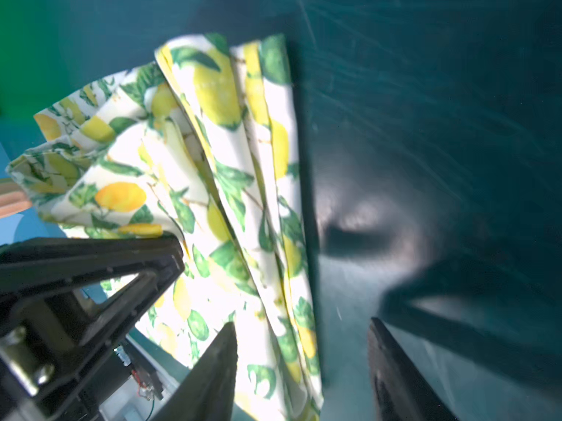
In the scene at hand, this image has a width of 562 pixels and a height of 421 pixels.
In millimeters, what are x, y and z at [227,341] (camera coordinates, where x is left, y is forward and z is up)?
(19, 91, -43)

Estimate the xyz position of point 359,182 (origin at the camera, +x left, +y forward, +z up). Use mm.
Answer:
(-26, 81, 9)

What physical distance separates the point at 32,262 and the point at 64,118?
0.10 meters

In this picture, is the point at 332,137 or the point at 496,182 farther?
the point at 332,137

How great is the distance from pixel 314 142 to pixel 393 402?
7.3 cm

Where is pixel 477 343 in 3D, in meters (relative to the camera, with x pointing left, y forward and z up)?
(-0.063, 0.077, -0.040)

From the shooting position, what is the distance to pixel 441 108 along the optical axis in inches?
2.36

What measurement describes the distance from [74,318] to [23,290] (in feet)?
0.08

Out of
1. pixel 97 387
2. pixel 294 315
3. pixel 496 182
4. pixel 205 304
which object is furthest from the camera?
pixel 97 387

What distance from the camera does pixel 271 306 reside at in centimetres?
11.2

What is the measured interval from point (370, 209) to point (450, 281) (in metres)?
0.03

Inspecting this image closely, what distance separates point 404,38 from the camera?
59mm

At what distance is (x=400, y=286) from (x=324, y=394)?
0.299 feet

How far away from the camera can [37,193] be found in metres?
0.14

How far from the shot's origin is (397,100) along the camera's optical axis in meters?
0.07

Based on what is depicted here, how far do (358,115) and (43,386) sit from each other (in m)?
0.15

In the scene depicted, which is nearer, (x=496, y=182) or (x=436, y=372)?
(x=496, y=182)

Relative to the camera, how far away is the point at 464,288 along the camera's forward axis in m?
0.07

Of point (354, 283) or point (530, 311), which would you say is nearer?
point (530, 311)

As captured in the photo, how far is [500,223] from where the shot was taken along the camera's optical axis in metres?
0.06

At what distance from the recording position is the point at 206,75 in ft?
0.26

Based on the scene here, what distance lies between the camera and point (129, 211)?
0.433 feet

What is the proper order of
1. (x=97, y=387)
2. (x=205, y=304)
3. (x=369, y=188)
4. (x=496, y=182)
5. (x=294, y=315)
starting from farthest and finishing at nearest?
1. (x=97, y=387)
2. (x=205, y=304)
3. (x=294, y=315)
4. (x=369, y=188)
5. (x=496, y=182)
